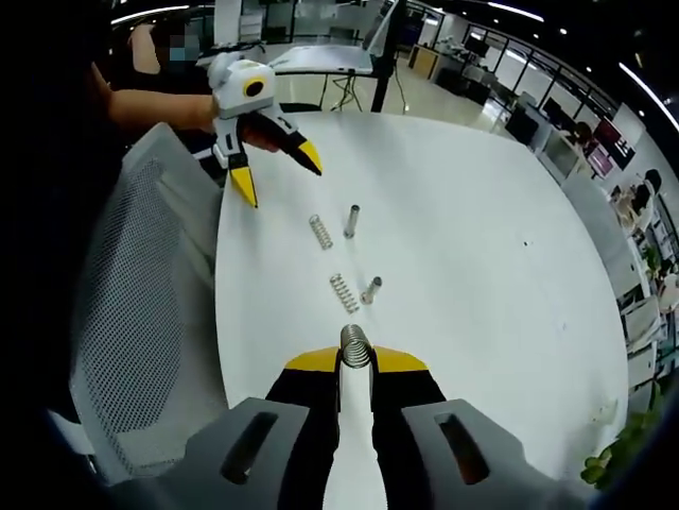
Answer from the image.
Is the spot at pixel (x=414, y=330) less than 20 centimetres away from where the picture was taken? no
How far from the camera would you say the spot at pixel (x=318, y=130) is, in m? 0.479 metres
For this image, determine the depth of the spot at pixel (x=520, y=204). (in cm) 45.6 centimetres
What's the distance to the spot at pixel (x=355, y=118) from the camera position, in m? 0.534 metres
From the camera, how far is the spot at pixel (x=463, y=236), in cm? 36.1 centimetres
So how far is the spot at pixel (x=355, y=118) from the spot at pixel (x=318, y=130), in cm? 12.8 centimetres
